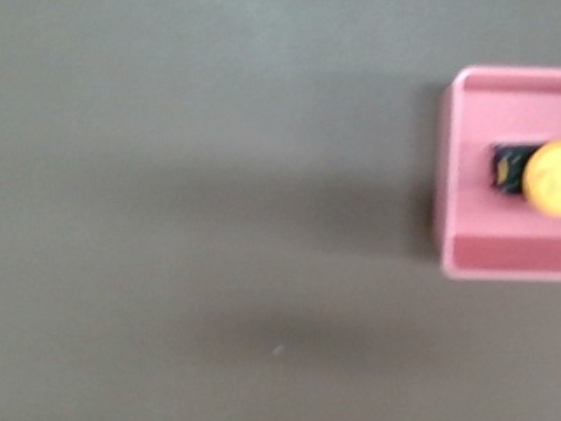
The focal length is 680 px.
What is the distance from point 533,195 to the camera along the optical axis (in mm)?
339

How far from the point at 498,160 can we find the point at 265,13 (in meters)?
0.160

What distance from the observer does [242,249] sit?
0.429m

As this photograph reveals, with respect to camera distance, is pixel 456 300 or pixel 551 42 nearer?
pixel 551 42

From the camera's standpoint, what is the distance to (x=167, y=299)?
0.435 metres

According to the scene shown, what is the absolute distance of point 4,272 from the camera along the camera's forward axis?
0.436 meters

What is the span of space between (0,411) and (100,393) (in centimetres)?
6.8

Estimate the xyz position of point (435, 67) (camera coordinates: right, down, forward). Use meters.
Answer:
(0.093, -0.085, 0.408)

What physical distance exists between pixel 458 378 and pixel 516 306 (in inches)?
2.40

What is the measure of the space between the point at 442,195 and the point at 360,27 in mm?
111

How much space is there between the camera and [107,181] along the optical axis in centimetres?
42.5

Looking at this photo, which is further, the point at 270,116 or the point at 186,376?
the point at 186,376

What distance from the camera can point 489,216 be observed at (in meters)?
0.419

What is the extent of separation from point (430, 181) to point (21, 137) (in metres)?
0.249

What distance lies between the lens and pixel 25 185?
1.402ft

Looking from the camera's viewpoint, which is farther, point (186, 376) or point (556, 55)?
point (186, 376)

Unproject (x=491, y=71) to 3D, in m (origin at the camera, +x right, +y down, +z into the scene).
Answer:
(0.107, -0.070, 0.341)

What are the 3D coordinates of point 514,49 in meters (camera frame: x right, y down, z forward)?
(0.140, -0.096, 0.404)

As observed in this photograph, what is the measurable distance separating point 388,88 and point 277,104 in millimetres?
67

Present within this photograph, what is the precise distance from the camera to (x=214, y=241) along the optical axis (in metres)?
0.429

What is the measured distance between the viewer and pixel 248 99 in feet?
1.360
